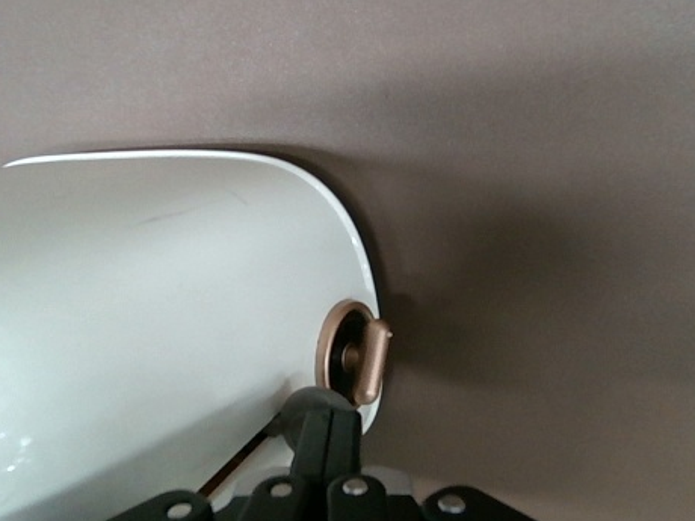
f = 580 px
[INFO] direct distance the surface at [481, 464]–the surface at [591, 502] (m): 0.04
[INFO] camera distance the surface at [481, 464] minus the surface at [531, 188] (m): 0.05
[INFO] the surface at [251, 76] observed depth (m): 0.23
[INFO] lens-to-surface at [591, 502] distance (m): 0.23
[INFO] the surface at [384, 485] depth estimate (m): 0.11
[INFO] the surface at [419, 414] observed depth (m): 0.25
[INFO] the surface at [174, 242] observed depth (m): 0.17
